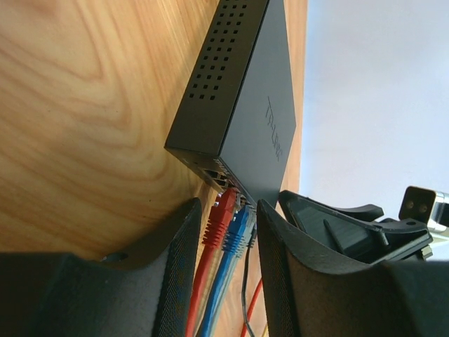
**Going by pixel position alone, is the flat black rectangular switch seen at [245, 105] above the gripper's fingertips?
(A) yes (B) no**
A

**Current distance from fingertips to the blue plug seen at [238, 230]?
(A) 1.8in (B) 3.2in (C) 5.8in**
A

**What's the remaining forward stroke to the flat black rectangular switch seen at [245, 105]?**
0.8in.

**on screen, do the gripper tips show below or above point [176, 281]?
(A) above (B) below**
A

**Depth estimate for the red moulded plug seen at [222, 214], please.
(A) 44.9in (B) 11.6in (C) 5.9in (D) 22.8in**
C

